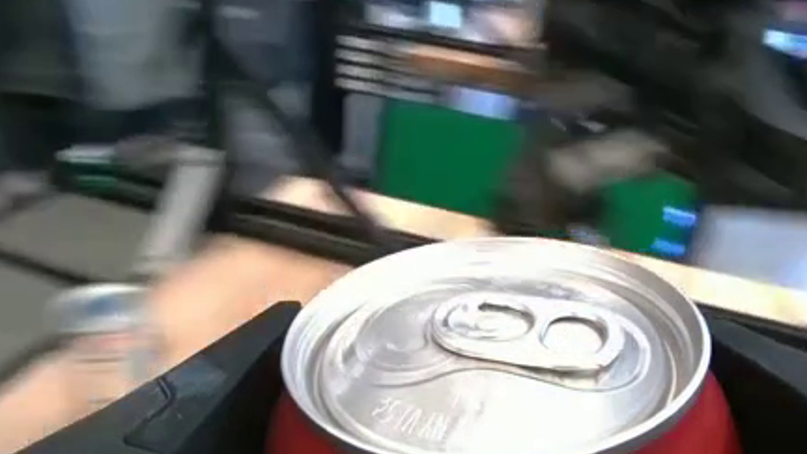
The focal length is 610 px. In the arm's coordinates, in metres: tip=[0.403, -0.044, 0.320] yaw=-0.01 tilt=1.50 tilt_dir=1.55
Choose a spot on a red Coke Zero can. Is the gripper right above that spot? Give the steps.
Red Coke Zero can: pixel (492, 350)
Where the gripper would land: (501, 334)
Offset right in the image ≈ -0.006 m
Offset up in the image ≈ -0.026 m
Image right, in the arm's axes = (cos(yaw), sin(yaw)) = (cos(-0.01), sin(-0.01)) = (1.000, -0.010)
Image up, in the arm's axes = (-sin(yaw), cos(yaw)) = (0.010, 1.000)
Move = offset right × image right + offset up × image up = -0.006 × (1.000, -0.010) + (-0.026) × (0.010, 1.000) = (-0.006, -0.026) m
Target = tip + move = (0.403, -0.044) + (-0.006, -0.026) = (0.397, -0.070) m
Distance to move = √((-0.006)² + (-0.026)²) = 0.027 m
Lined up (within 0.02 m)? 0.027 ≥ 0.02, so no
